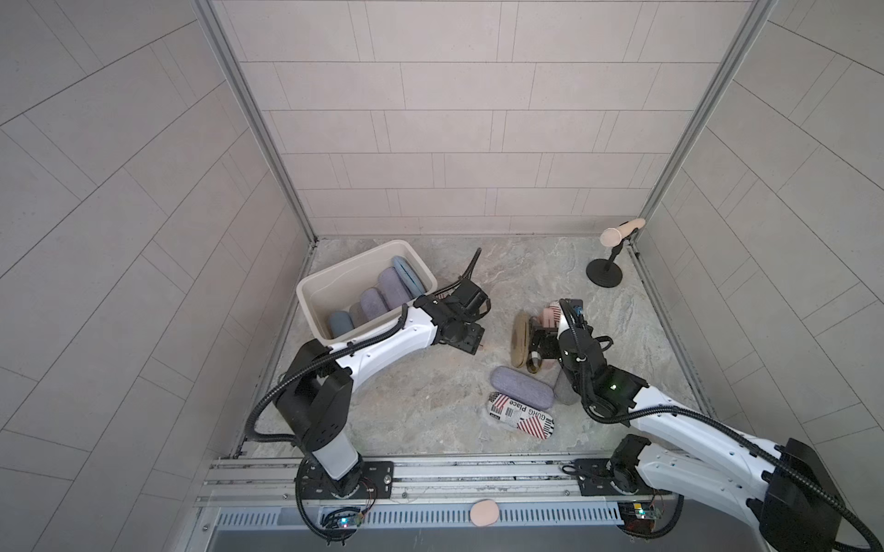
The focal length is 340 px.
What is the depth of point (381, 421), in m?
0.822
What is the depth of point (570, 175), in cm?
108.1
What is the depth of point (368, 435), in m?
0.803
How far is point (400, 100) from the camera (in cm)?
89.1
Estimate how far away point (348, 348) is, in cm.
46.9
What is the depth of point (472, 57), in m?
0.817
